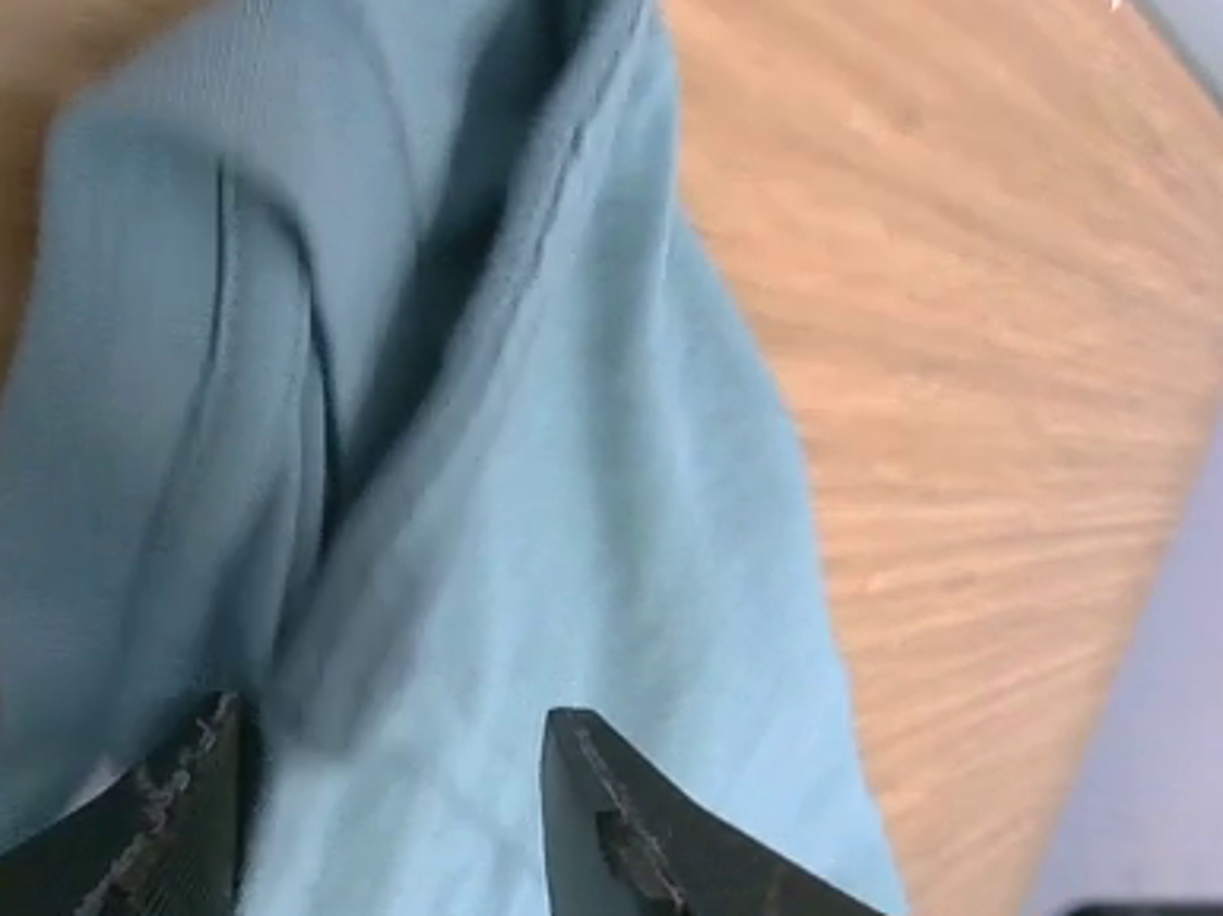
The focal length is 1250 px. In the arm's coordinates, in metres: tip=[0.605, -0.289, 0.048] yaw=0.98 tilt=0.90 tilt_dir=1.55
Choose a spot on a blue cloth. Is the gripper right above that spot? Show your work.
Blue cloth: pixel (394, 438)
Going straight down, the gripper lands at: (345, 689)
Offset right in the picture ≈ 0.010 m
Offset up in the picture ≈ 0.031 m
Picture right, in the arm's axes = (cos(yaw), sin(yaw)) = (cos(0.98), sin(0.98)) = (0.557, 0.830)
Picture up, in the arm's axes = (-sin(yaw), cos(yaw)) = (-0.830, 0.557)
Move = offset right · picture right + offset up · picture up = 0.010 · (0.557, 0.830) + 0.031 · (-0.830, 0.557) = (-0.020, 0.026) m
Target = tip + move = (0.605, -0.289) + (-0.020, 0.026) = (0.585, -0.263) m
Distance to move = √((-0.020)² + 0.026²) = 0.033 m
Lined up (within 0.02 m)? 0.033 ≥ 0.02, so no
